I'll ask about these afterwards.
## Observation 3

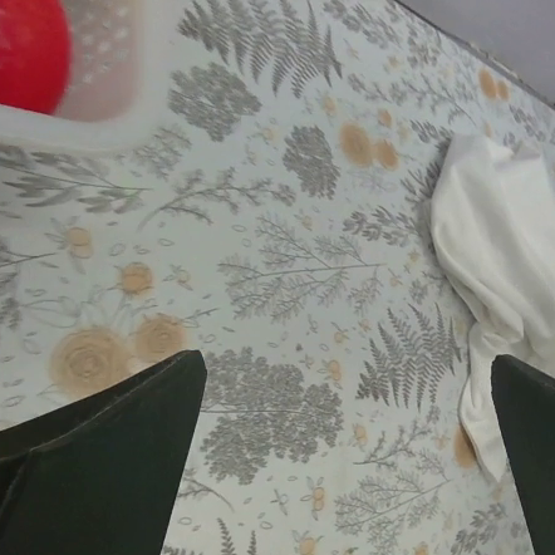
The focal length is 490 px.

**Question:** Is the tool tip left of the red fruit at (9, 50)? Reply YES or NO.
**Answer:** NO

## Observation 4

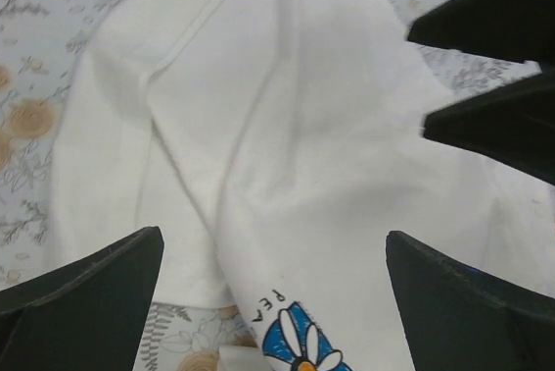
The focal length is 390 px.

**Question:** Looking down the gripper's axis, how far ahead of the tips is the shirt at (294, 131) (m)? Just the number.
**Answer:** 0.190

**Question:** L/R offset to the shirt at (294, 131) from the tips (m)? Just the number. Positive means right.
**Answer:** +0.017

